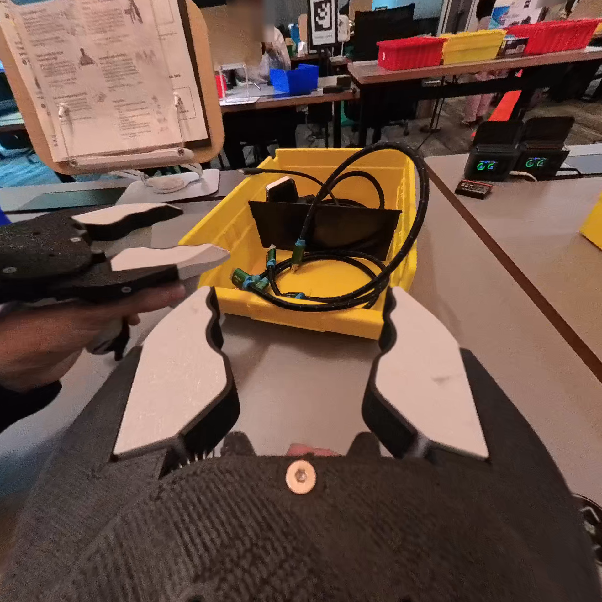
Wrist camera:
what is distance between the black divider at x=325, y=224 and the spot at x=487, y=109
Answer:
Best guess: 427.6 cm.
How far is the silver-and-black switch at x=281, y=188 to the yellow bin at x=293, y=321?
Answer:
I get 18.3 cm.
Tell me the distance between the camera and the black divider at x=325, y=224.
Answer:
About 33.2 cm from the camera.
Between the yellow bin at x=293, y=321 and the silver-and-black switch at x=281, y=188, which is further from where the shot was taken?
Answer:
It would be the silver-and-black switch.
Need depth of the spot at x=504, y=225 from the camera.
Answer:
Somewhere near 39.9 cm.
